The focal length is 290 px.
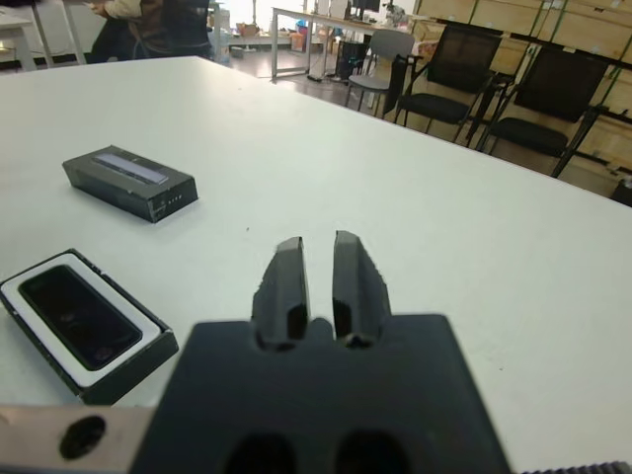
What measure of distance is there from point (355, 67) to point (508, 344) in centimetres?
384.4

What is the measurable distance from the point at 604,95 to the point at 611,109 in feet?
0.34

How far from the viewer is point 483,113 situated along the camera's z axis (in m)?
2.18

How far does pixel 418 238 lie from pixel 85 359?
0.29m

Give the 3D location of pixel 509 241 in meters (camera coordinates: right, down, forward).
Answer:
(0.210, -0.014, 0.337)

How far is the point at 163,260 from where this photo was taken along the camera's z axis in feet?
0.77

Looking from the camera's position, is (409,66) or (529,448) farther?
(409,66)

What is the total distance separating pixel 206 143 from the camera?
1.391 feet

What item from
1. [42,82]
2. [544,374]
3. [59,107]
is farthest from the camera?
[42,82]

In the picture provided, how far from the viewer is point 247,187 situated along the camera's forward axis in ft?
1.13

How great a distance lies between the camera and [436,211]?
0.37 m

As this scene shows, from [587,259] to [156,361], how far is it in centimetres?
43.5

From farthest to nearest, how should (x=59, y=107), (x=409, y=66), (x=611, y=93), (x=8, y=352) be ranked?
(x=409, y=66), (x=611, y=93), (x=59, y=107), (x=8, y=352)

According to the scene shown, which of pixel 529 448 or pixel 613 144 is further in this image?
pixel 613 144

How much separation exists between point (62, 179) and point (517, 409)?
0.45 metres

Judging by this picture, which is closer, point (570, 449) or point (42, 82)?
point (570, 449)

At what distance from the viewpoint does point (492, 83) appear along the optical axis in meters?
2.09

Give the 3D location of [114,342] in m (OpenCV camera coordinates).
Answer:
(-0.114, 0.048, 0.157)

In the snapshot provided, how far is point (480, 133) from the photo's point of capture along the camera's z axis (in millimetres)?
2300

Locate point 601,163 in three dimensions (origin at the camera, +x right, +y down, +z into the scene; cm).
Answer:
(194.0, -63.4, 201.9)

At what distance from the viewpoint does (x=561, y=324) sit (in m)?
0.25

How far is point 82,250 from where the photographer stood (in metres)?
0.23

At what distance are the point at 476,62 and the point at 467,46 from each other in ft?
0.46
